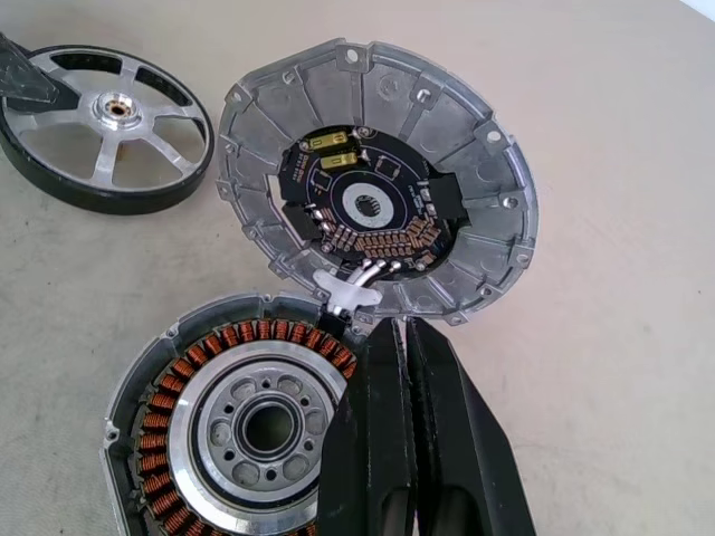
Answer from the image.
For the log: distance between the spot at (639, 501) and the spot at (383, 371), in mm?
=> 144
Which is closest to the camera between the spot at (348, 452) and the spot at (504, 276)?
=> spot at (348, 452)
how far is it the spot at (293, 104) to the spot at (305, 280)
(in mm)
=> 55
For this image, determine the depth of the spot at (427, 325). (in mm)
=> 89
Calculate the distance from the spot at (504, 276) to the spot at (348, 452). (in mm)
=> 60
